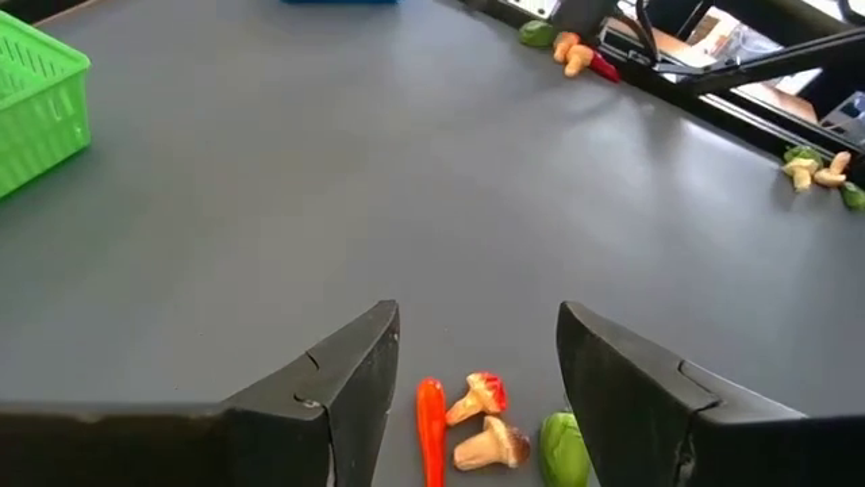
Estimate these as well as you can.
* **tool tip to the red chilli near (x=431, y=432):** 5 inches
